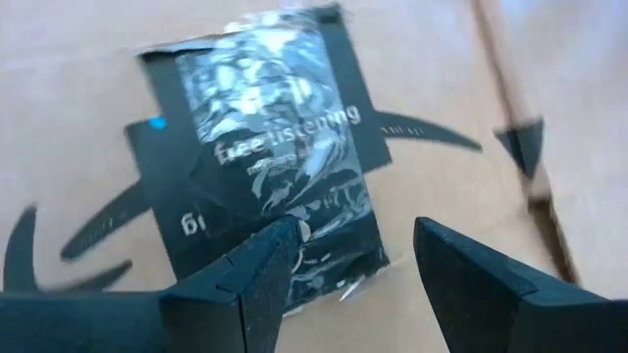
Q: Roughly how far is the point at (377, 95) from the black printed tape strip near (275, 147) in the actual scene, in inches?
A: 2.1
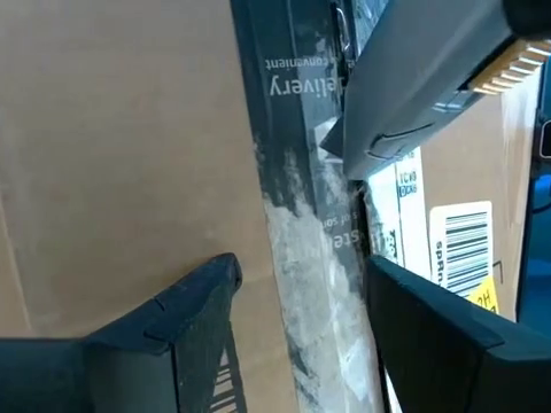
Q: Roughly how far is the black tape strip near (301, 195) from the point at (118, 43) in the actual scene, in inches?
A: 2.8
